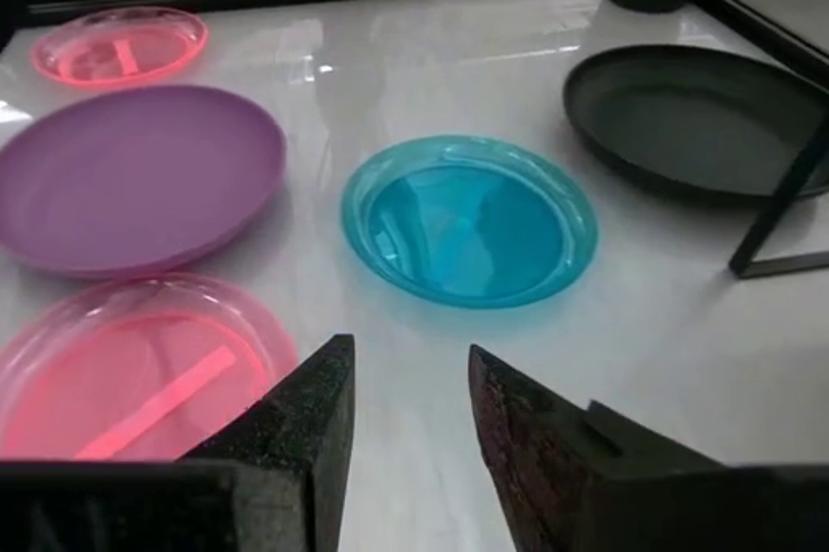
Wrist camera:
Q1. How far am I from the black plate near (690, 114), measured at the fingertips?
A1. 410 mm.

